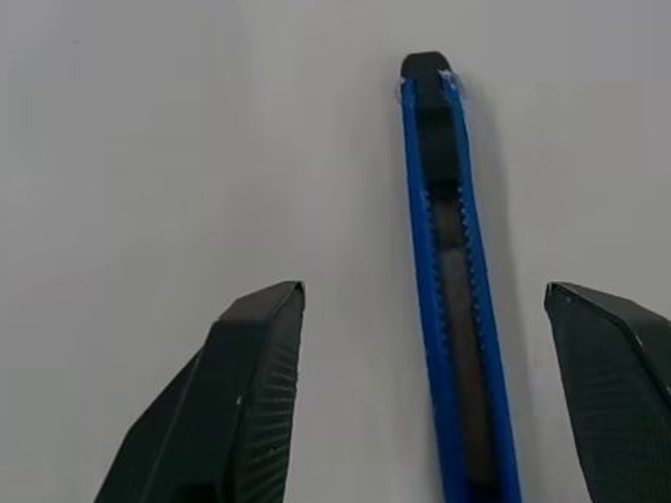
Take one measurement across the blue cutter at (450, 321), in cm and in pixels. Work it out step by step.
True size ≈ 1.5 cm
Opposite edges: (421, 325), (493, 316)
Size in pixels = √((493 - 421)² + (325 - 316)²) = 73 px
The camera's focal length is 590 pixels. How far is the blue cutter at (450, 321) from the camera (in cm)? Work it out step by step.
Depth = focal length · true size / size in pixels = 590 · 1.5 / 73 = 12.1 cm
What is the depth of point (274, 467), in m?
0.077
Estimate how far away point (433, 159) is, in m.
0.139
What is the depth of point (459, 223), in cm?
13.3
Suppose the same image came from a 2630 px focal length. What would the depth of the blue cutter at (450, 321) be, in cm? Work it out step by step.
Depth = focal length · true size / size in pixels = 2630 · 1.5 / 73 = 54.0 cm
